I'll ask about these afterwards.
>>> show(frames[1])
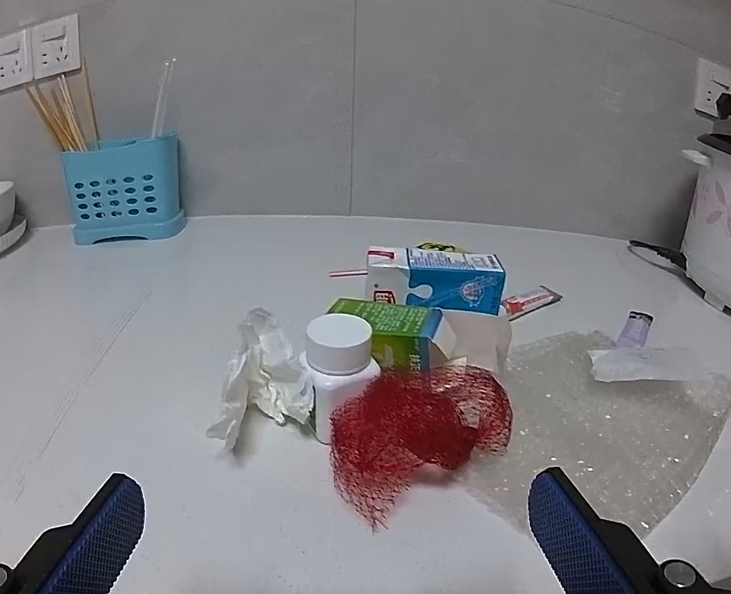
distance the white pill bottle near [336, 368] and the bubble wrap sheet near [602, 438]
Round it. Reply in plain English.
It's about 19 cm.

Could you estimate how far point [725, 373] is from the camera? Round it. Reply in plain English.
Around 37 cm.

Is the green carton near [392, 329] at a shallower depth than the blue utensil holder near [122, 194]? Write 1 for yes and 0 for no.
1

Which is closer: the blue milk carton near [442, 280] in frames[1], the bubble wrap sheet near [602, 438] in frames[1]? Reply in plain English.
It looks like the bubble wrap sheet is nearer.

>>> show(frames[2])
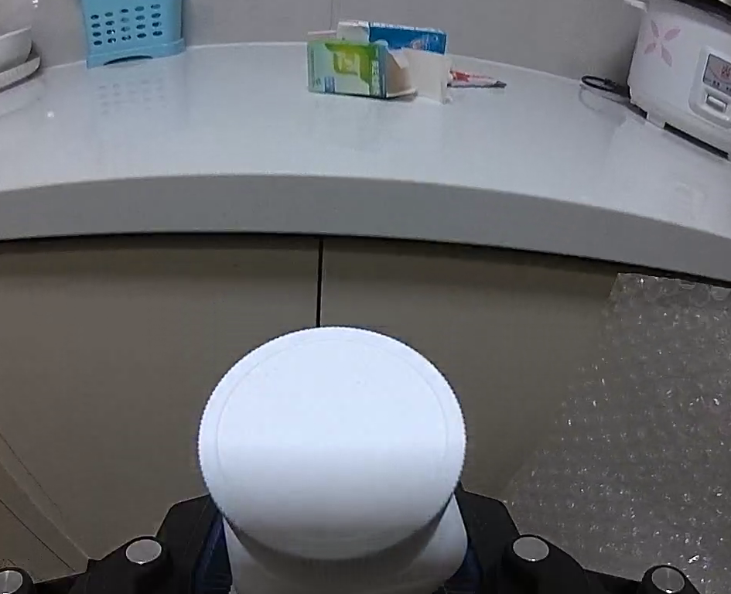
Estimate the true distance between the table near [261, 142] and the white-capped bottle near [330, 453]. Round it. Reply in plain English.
The distance is about 27 cm.

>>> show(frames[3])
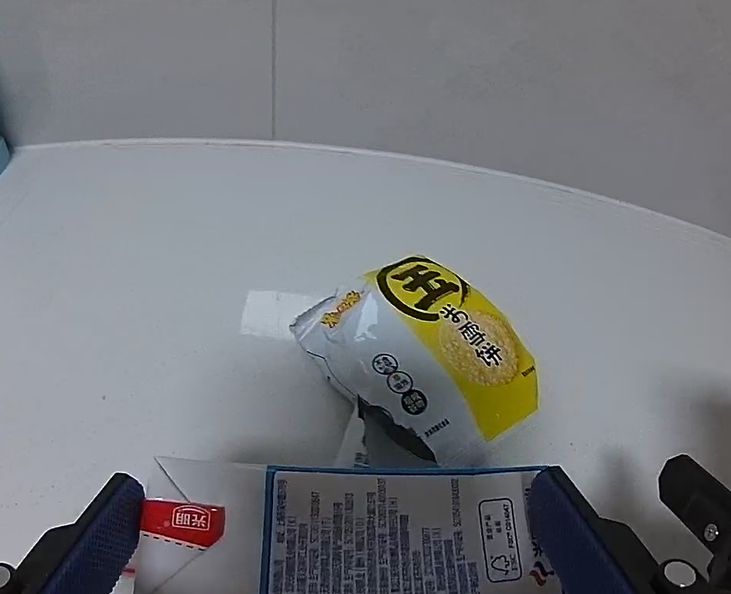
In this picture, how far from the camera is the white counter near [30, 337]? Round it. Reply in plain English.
Somewhere near 20 cm.

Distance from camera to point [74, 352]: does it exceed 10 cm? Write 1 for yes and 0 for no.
1

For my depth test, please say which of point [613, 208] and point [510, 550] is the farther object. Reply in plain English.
My answer is point [613, 208].

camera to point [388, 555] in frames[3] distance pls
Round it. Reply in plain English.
That's 10 cm.

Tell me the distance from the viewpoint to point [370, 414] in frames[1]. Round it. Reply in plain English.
It's 24 cm away.

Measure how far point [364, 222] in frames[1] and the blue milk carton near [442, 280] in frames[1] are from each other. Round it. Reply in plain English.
Best guess: 29 cm.

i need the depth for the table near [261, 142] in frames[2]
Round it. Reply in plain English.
I'd estimate 30 cm.

